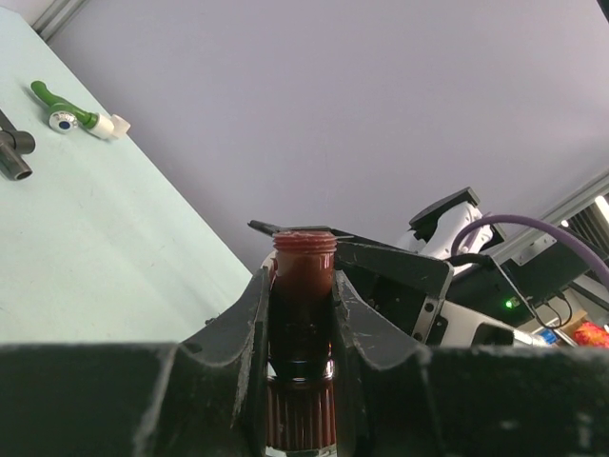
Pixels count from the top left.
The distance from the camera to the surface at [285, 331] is twelve centimetres.
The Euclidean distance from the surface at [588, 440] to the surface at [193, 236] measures seventy-four centimetres.
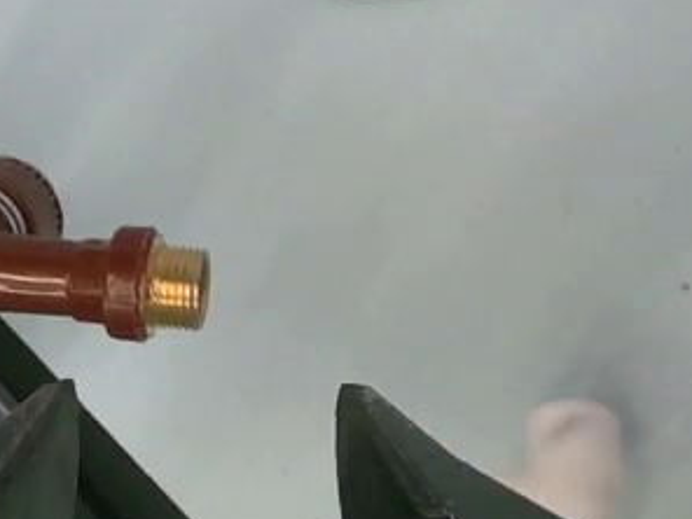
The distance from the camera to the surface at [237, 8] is sixty centimetres.
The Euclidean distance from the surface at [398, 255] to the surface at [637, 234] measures twelve centimetres.
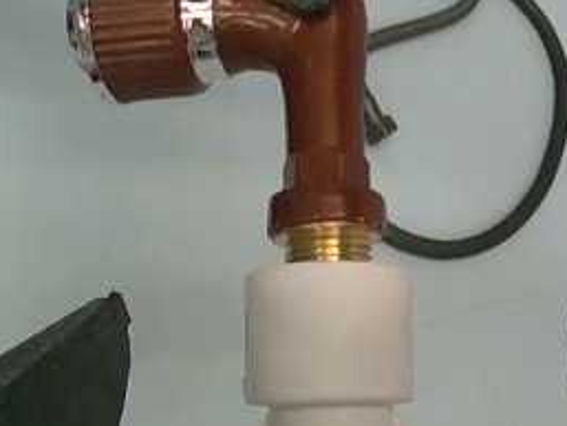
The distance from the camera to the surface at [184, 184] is fifty-two centimetres.
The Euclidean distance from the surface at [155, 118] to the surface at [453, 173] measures twenty-two centimetres.
